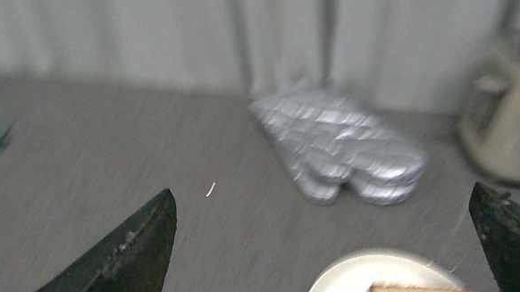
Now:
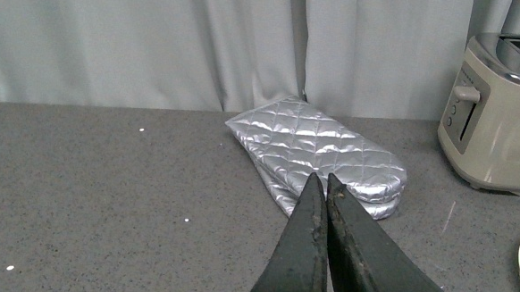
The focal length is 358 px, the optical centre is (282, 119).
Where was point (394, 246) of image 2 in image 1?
on the gripper
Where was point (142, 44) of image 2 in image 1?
[174, 26]
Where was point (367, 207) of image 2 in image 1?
[382, 192]
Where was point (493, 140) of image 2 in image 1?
[513, 134]
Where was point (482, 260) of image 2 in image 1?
hidden
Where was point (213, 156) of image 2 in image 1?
[236, 136]
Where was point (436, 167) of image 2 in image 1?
[454, 159]
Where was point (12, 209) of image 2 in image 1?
[52, 172]
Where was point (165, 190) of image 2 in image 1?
[190, 165]
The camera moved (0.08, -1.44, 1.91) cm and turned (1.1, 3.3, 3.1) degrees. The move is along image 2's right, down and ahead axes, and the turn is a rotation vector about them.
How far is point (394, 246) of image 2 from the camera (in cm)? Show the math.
Match in image 1: it moves with the camera, so can't triangulate
Depth by eye ≈ 7.0 cm
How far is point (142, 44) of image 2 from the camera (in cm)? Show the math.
Match in image 1: (174, 26)
Lens distortion: small
With the camera's turn undone = (174, 26) rotated by (-1.1, -3.3, -3.1) degrees = (147, 38)
Shift in y = 38 − 44 = -6 px, too small to triangulate
Depth by eye ≈ 60.1 cm
